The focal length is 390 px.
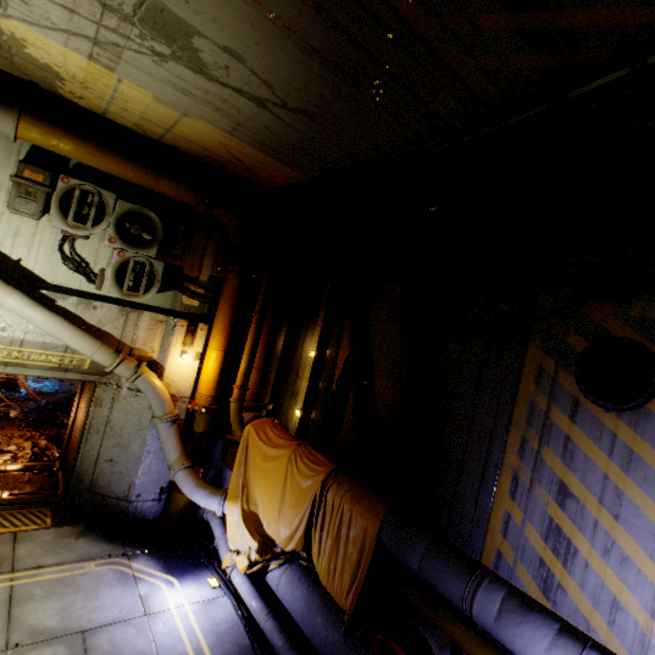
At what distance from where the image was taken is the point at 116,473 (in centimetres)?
790

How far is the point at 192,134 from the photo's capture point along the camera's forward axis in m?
6.65

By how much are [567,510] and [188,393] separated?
685 centimetres

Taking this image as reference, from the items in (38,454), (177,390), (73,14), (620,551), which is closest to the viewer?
(620,551)

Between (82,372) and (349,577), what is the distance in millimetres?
6026

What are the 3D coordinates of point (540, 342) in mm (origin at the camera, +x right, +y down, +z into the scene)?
(2809, 191, 4962)

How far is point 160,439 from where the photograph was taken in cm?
768

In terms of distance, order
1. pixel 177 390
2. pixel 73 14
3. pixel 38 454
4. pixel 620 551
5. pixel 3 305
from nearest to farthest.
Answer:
1. pixel 620 551
2. pixel 73 14
3. pixel 3 305
4. pixel 177 390
5. pixel 38 454

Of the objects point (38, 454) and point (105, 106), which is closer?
point (105, 106)

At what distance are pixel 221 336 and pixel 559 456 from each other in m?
6.34

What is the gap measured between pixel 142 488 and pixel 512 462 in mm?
6891

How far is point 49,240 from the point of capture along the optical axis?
6.95 m

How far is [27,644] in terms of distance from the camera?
4942 millimetres

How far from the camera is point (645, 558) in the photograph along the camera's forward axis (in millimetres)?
3757

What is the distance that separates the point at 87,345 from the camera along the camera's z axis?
22.6 ft

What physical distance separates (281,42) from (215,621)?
747cm

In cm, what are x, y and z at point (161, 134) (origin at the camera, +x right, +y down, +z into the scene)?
(-289, -339, 699)

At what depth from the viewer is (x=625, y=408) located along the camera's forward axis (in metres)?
4.09

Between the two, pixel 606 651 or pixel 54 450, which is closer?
pixel 606 651

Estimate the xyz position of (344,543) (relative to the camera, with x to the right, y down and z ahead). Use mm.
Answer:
(252, 2941, 5358)

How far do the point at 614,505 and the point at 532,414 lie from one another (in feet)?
4.07

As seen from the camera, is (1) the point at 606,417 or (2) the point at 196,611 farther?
(2) the point at 196,611

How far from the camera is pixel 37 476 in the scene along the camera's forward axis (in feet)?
28.4
